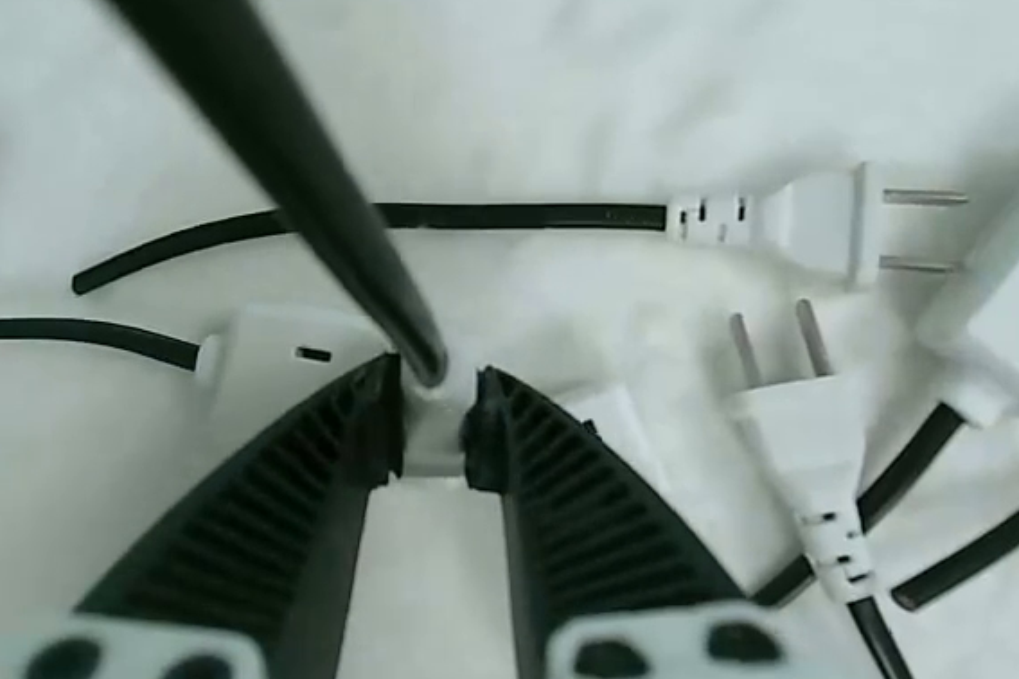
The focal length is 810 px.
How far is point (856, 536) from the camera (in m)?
0.153
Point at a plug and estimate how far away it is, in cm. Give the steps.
Position in the image: (804, 428)
Opposite edges: (762, 465), (862, 443)
Size in the image = √((862 - 762)² + (465 - 443)²) = 102 px
Real size ≈ 1.9 cm
Distance = focal length · real size / size in the image = 810 · 1.9 / 102 = 15.1 cm
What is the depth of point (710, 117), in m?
0.170
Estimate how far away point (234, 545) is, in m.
0.091
